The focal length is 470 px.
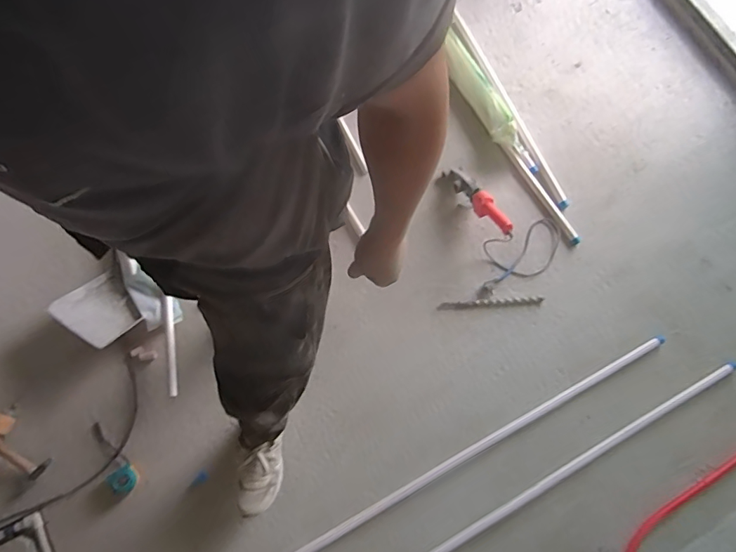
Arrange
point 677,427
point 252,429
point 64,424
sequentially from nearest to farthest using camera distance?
point 252,429 < point 64,424 < point 677,427

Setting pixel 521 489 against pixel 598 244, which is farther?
pixel 598 244

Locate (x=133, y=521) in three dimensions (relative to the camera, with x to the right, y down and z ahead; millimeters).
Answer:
(-620, 649, 1237)

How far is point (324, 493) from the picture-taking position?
1.28 m

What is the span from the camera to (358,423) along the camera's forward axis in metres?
1.36

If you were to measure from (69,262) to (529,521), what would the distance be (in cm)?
156.3

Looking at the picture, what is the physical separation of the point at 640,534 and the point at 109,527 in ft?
4.78

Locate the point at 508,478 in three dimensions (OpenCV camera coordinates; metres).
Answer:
(0.396, 0.572, 1.326)

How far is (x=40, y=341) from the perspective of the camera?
4.490 ft

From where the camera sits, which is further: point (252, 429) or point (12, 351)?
point (12, 351)

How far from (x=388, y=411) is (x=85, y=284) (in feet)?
3.16

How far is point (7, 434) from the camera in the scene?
125.0 centimetres

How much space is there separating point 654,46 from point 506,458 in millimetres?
1639

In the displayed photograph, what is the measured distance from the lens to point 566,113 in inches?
68.90

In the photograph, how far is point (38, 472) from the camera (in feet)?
4.11

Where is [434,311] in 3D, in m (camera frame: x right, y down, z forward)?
(0.211, 0.112, 1.488)

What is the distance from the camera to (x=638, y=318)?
58.97 inches

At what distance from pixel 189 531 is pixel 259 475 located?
0.28m

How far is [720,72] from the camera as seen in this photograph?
1.83m

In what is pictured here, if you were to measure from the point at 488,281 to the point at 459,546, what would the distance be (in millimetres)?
786

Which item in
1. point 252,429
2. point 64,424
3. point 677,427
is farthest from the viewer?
point 677,427

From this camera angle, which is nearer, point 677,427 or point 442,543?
point 442,543

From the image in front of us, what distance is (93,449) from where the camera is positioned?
4.203 ft
